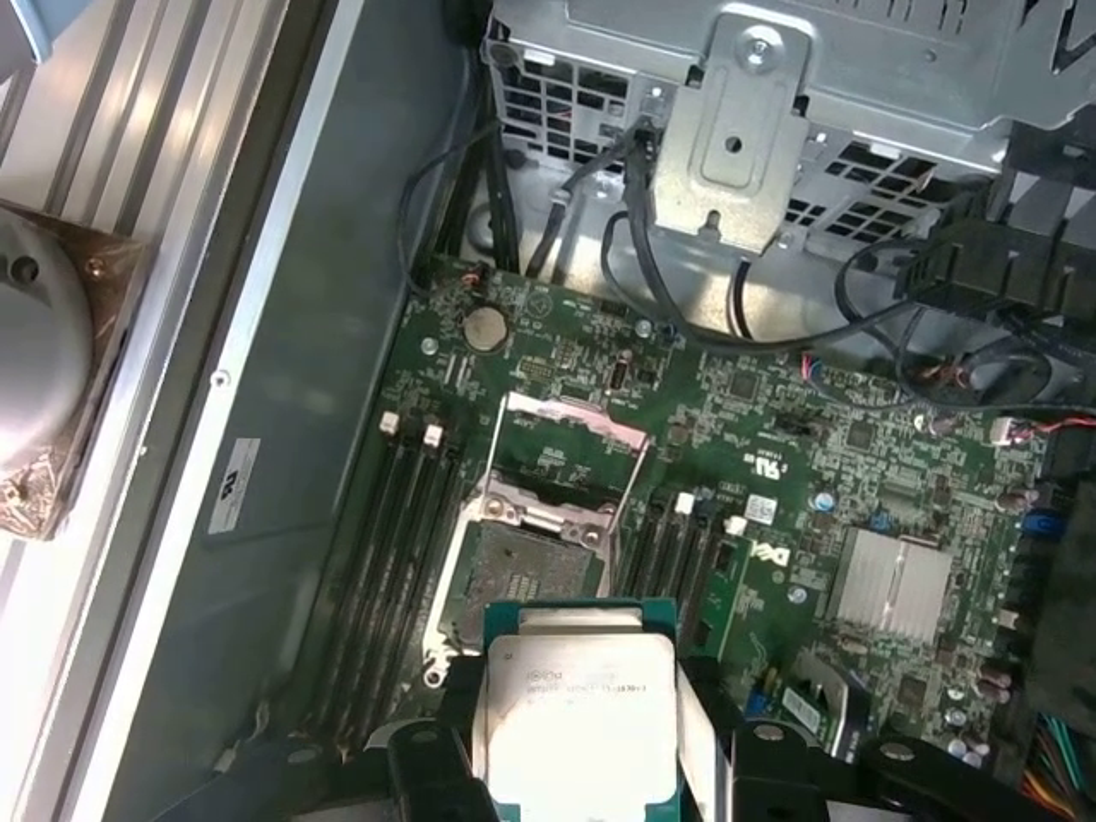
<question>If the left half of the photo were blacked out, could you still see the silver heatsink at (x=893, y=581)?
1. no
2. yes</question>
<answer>2.</answer>
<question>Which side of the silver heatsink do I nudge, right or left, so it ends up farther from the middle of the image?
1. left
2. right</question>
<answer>1.</answer>
